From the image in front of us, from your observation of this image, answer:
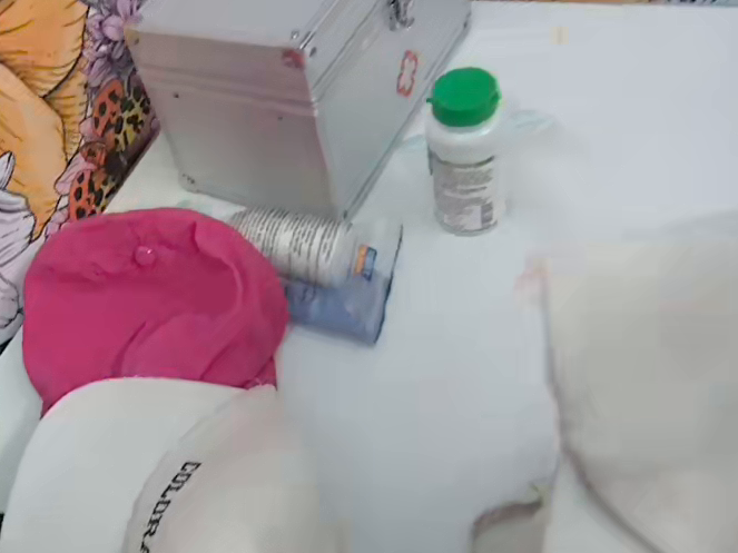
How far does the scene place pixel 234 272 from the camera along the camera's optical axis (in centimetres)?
49.1

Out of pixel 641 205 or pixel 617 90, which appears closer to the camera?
pixel 641 205

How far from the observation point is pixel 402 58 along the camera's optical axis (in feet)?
1.972

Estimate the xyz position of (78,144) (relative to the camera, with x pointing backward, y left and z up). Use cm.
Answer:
(-61.5, 25.6, 10.9)

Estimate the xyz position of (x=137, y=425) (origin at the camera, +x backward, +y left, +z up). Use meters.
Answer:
(-0.439, 0.142, -0.085)

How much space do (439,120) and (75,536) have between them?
328mm

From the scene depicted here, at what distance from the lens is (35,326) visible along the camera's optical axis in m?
0.503

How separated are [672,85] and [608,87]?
42 mm

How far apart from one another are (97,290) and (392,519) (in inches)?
9.60

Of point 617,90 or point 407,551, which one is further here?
point 617,90

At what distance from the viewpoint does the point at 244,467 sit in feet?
1.274

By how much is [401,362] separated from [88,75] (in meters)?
0.353

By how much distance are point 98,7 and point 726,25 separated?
0.501 metres

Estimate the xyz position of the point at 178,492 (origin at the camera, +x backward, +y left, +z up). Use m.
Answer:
(-0.388, 0.103, -0.107)

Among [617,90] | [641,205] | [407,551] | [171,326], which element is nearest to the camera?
[407,551]

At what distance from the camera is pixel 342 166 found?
1.818ft

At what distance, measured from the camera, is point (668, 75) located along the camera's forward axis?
2.107 ft

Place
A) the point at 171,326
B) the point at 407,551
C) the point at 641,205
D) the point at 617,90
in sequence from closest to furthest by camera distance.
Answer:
the point at 407,551, the point at 171,326, the point at 641,205, the point at 617,90

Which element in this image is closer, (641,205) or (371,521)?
(371,521)

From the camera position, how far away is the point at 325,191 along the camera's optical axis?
21.98 inches

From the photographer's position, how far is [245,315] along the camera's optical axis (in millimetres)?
483

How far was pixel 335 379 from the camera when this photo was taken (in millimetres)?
511

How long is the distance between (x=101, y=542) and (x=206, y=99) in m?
0.301
